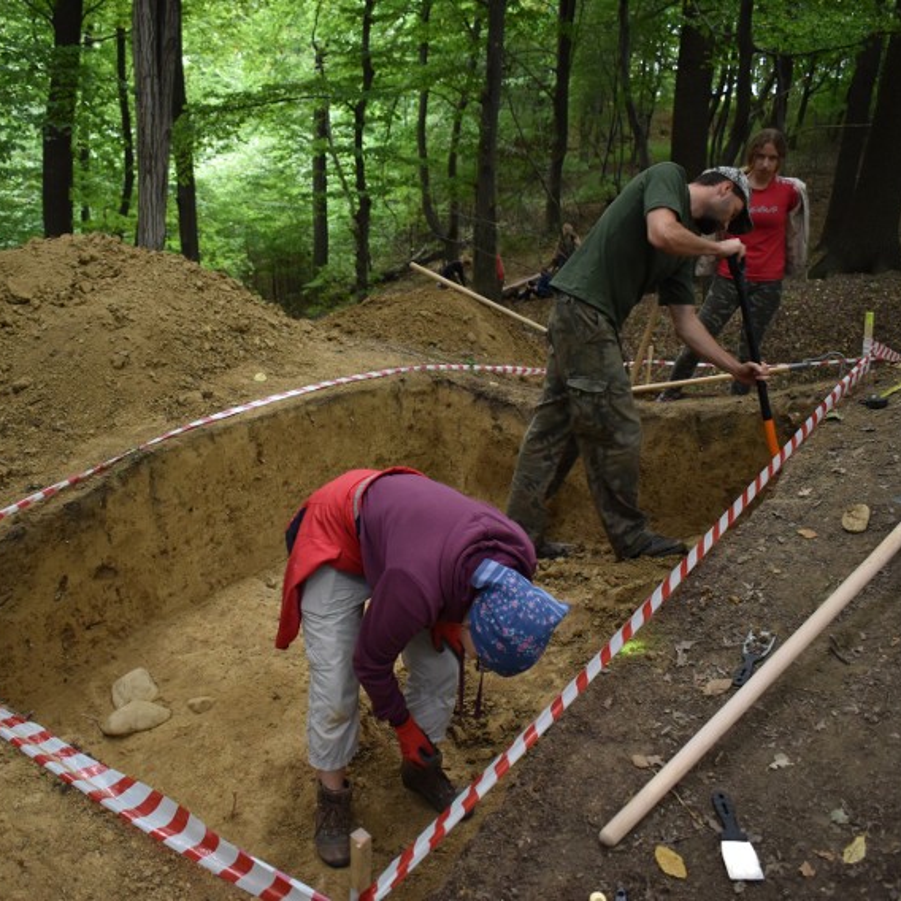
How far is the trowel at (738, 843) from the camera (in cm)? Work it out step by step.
Edges: (720, 792), (747, 882)
True span ~ 28.9 cm
Span in the image = sqrt((747 - 720)**2 + (882 - 792)**2) = 94 px
Focal length ~ 770 px
Distance = focal length * true span / span in the image = 770 * 28.9 / 94 = 236.7 cm
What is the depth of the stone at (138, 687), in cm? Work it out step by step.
Edges: (110, 694), (157, 685)
True span ~ 29.9 cm
Span in the image = sqrt((157 - 110)**2 + (694 - 685)**2) = 48 px
Distance = focal length * true span / span in the image = 770 * 29.9 / 48 = 479.6 cm
